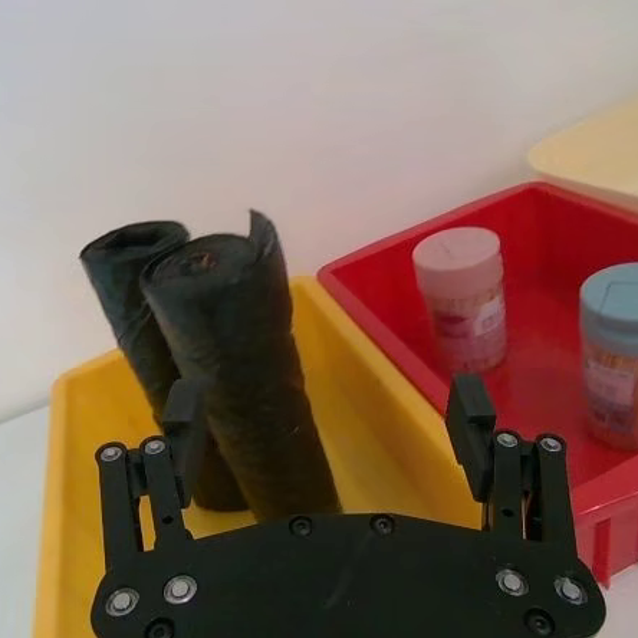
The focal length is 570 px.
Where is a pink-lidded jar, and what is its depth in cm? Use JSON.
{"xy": [457, 262], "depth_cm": 32.3}
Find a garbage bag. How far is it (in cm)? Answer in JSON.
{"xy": [115, 259], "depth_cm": 23.6}
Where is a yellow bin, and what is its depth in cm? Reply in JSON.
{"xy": [384, 434], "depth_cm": 30.6}
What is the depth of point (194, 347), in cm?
20.6
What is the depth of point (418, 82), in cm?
44.1
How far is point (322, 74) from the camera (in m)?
0.41
